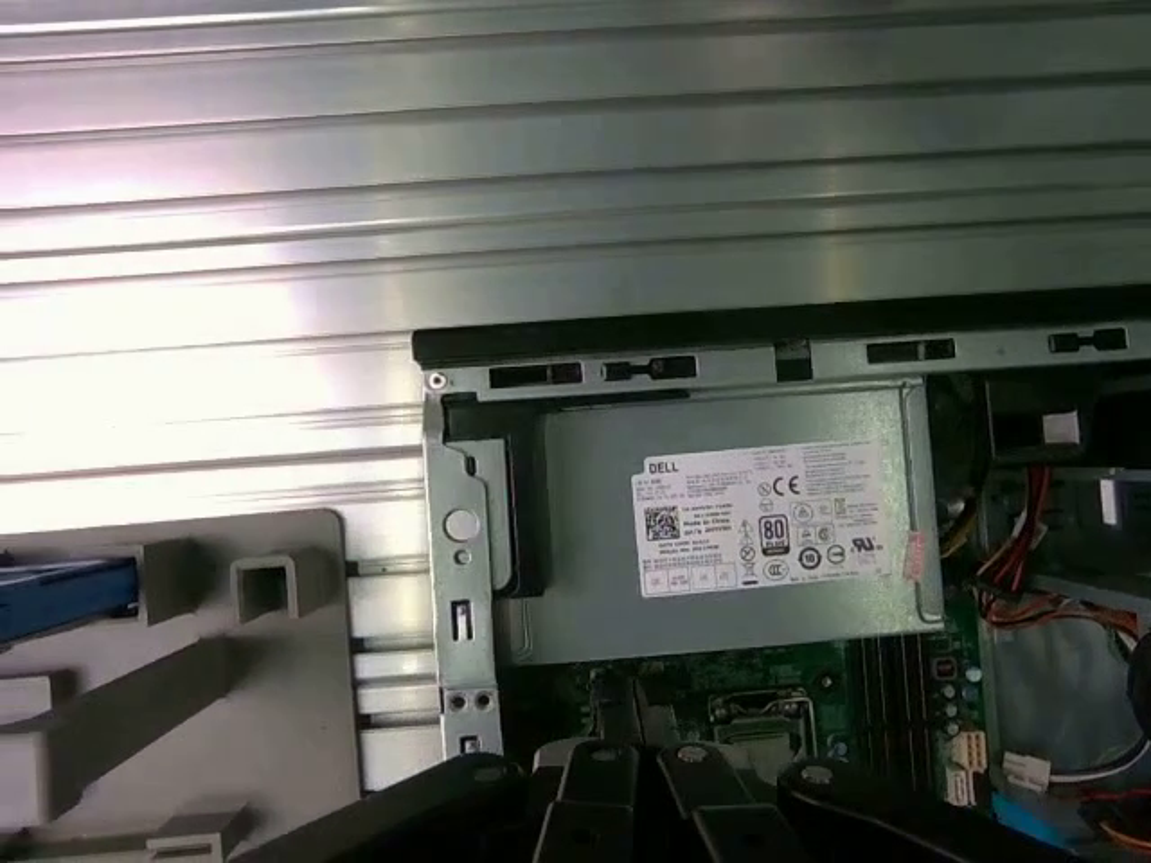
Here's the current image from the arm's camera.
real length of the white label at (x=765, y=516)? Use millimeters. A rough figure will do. I'd say 77 mm.
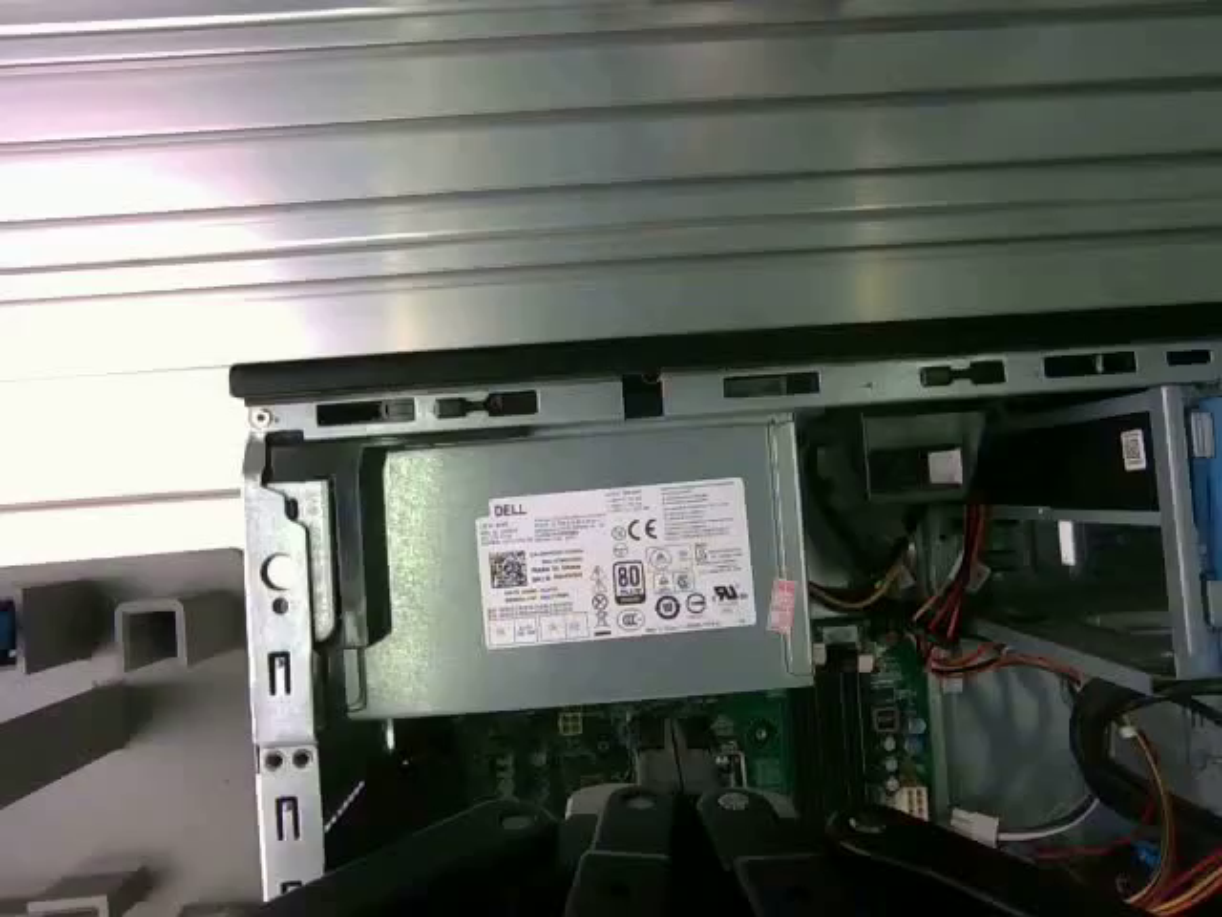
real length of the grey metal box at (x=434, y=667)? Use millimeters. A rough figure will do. I'd say 118 mm.
